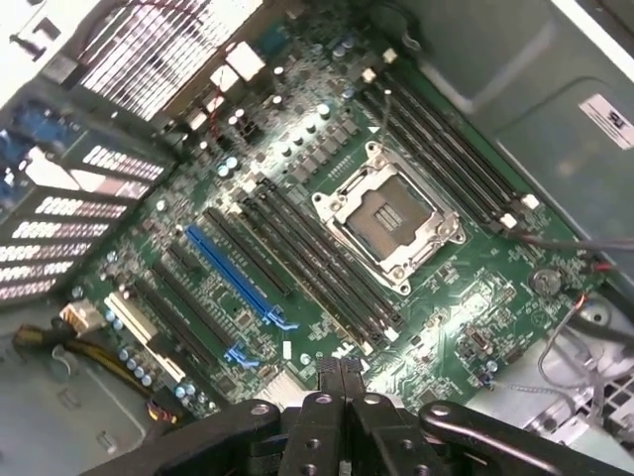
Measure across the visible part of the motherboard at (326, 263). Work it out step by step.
Real span ≈ 30.7 cm
Edges: (186, 406), (466, 122)
Span in the image = √((466 − 186)² + (406 − 122)²) = 399 px
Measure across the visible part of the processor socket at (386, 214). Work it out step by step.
Real span ≈ 8.5 cm
Edges: (350, 176), (428, 259)
Span in the image = √((428 − 350)² + (259 − 176)²) = 114 px
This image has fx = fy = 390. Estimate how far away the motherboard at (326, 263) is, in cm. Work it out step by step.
Distance from the camera = focal length × real span ÷ span in the image = 390 × 30.7 ÷ 399 = 30.0 cm
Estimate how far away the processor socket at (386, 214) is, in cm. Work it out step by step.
Distance from the camera = focal length × real span ÷ span in the image = 390 × 8.5 ÷ 114 = 29.1 cm
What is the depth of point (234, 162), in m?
0.296
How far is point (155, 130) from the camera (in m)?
0.281
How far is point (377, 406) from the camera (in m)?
0.104
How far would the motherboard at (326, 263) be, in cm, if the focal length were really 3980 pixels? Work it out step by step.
Distance from the camera = focal length × real span ÷ span in the image = 3980 × 30.7 ÷ 399 = 306.2 cm
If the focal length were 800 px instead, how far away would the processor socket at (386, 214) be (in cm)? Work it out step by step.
Distance from the camera = focal length × real span ÷ span in the image = 800 × 8.5 ÷ 114 = 59.6 cm
